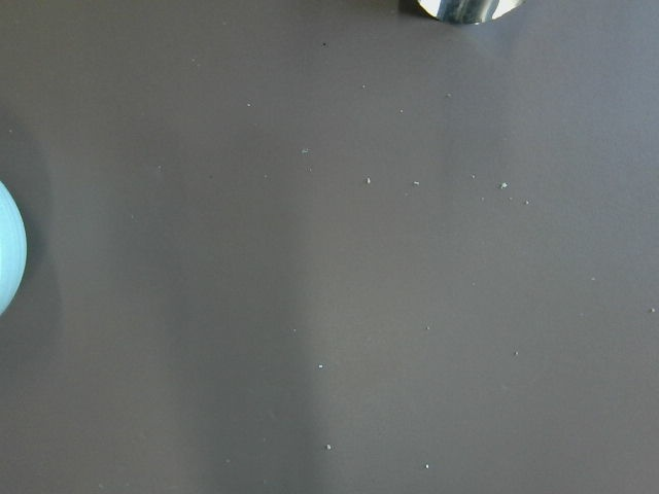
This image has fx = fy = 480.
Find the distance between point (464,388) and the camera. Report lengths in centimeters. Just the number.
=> 30.5
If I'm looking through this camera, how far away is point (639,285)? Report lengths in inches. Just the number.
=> 11.4
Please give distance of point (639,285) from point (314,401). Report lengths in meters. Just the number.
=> 0.215
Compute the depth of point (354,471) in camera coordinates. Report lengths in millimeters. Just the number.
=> 317
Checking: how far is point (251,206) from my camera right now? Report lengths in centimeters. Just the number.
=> 29.4
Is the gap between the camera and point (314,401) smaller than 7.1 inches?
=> no
